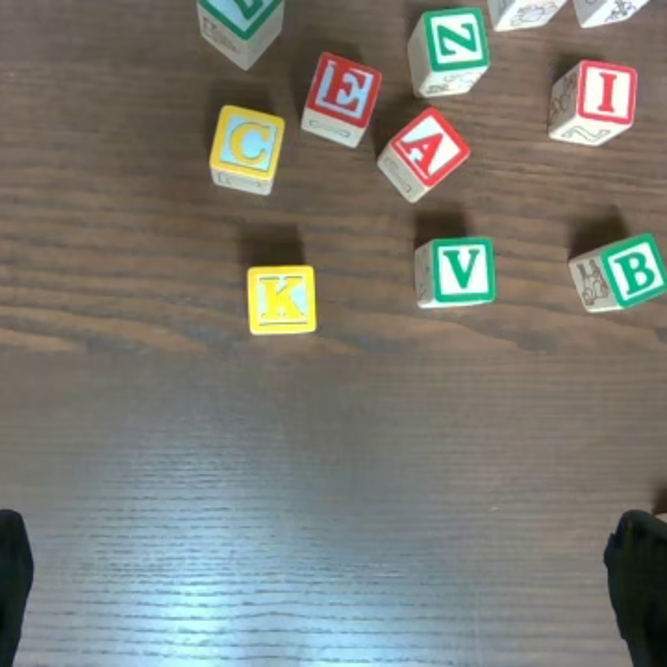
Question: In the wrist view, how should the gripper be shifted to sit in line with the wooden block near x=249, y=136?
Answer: Left 2.9 cm / up 3.2 cm

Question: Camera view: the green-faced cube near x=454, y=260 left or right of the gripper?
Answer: Right

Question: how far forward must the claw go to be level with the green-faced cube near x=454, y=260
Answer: 19.9 cm

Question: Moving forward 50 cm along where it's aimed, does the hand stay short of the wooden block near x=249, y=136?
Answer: Nope

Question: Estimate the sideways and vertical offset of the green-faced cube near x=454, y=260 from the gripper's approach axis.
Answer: Right 6.6 cm / down 2.1 cm

